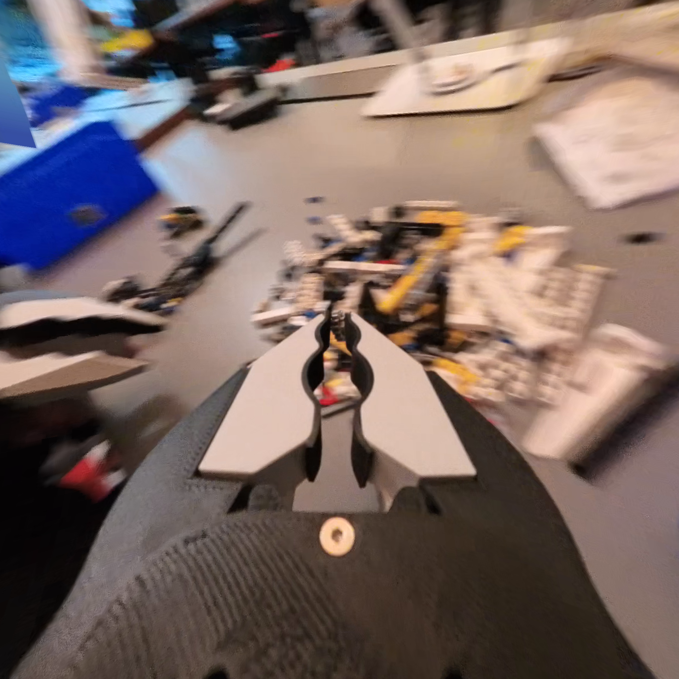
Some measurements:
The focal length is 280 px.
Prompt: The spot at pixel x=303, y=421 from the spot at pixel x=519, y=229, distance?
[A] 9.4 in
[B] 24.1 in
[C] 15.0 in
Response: [A]

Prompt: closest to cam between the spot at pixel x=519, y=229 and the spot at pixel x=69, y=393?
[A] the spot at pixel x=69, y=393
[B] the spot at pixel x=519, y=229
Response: [A]

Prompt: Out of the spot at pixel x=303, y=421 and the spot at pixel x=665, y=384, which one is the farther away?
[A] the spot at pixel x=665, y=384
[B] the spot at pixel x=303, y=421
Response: [A]

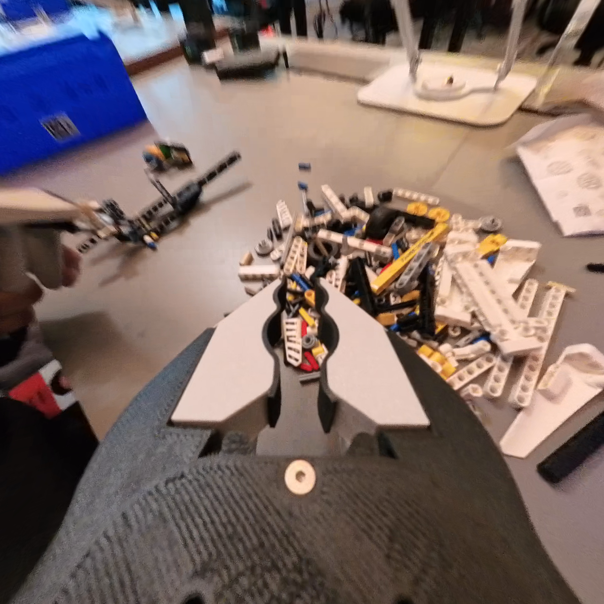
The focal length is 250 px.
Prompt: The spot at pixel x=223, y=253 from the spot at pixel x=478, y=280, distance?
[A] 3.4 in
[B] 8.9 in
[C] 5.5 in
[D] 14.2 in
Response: [B]

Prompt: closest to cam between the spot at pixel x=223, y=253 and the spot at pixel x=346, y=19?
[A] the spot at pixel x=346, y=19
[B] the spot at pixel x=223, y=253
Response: [B]

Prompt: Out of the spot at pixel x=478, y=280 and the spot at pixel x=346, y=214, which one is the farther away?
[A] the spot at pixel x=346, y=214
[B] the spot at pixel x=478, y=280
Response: [A]

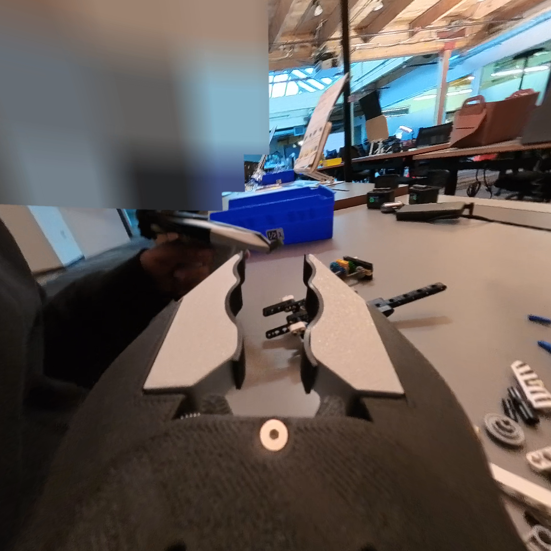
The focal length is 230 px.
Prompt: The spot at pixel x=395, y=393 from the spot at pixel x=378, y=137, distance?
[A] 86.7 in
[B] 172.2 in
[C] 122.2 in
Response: [C]

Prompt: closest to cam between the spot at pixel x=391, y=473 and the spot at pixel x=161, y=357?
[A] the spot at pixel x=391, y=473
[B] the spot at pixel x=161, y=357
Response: [A]

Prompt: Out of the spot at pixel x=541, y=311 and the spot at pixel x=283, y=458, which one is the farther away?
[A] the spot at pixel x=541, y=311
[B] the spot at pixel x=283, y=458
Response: [A]

